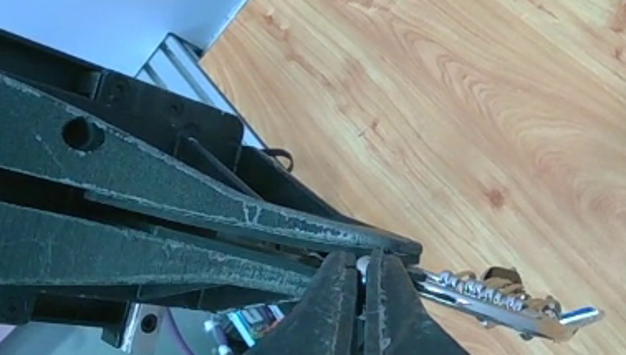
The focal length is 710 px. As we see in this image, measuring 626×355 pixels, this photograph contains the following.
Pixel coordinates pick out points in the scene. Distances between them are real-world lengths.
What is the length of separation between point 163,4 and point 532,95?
40.4 cm

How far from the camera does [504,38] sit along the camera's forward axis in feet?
1.877

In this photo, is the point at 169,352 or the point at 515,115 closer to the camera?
the point at 515,115

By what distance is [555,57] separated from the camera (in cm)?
54.5

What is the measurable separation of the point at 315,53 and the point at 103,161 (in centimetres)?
52.7

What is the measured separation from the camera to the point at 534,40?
557mm

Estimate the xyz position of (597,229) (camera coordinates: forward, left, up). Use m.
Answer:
(0.500, -0.206, -0.038)

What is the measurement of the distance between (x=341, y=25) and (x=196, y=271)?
531 mm

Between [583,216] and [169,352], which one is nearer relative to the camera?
[583,216]

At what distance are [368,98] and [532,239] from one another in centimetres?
19.6

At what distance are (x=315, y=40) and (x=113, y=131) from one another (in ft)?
1.741

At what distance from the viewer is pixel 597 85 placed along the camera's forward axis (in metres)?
0.522

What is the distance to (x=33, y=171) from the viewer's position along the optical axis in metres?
0.161

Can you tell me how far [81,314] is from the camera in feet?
0.678

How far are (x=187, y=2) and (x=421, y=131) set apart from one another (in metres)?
0.319

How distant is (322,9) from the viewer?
2.245 ft

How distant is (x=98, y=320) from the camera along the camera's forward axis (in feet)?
0.695

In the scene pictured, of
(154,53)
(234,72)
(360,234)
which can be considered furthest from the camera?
(154,53)

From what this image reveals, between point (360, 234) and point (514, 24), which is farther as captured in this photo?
point (514, 24)

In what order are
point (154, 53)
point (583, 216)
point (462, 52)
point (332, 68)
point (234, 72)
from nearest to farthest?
point (583, 216)
point (462, 52)
point (332, 68)
point (234, 72)
point (154, 53)

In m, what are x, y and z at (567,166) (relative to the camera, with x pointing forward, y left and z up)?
(0.522, -0.192, 0.008)

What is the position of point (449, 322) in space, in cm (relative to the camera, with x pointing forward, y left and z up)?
(54.6, -10.7, -11.3)

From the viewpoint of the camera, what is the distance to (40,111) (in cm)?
16.2
